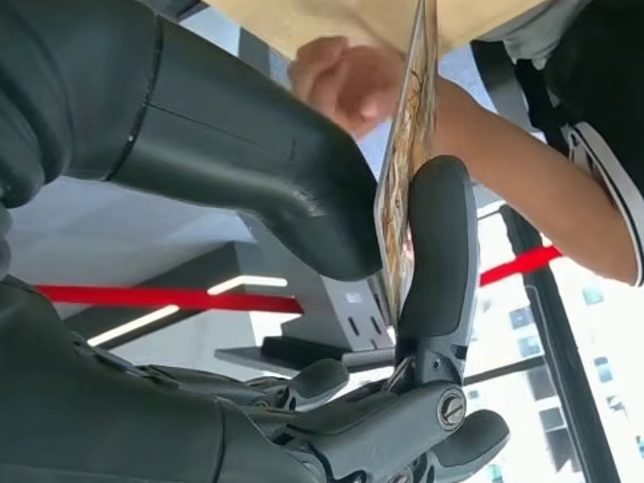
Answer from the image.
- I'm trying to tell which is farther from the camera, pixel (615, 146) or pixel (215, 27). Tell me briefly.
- Pixel (215, 27) is the farther one.
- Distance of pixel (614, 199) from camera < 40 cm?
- no
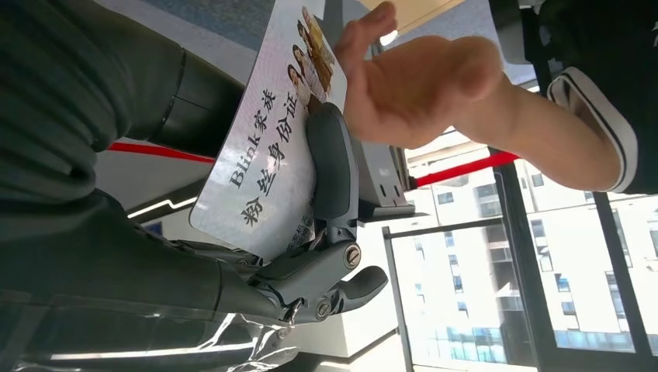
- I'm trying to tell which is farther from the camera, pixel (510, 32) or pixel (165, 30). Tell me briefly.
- Pixel (165, 30) is the farther one.
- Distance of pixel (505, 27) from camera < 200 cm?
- yes
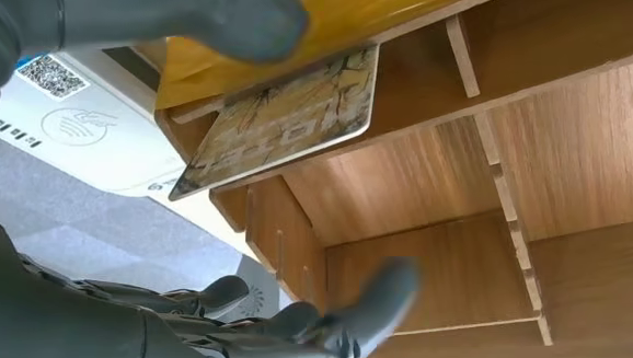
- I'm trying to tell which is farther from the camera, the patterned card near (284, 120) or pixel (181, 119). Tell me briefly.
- Pixel (181, 119) is the farther one.
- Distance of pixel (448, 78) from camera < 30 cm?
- yes
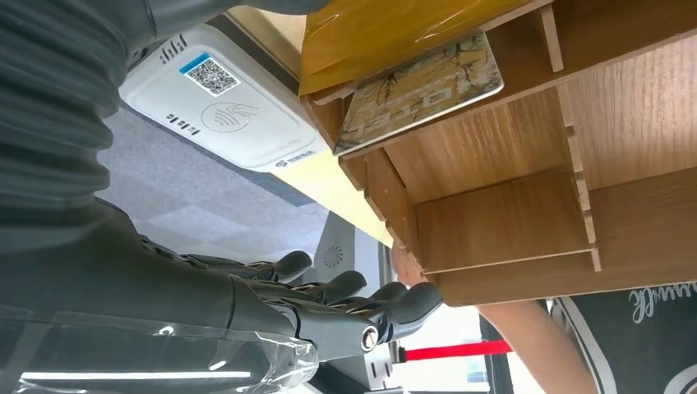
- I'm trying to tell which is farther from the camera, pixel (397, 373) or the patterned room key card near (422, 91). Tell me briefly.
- Pixel (397, 373) is the farther one.
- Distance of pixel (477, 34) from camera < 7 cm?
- no
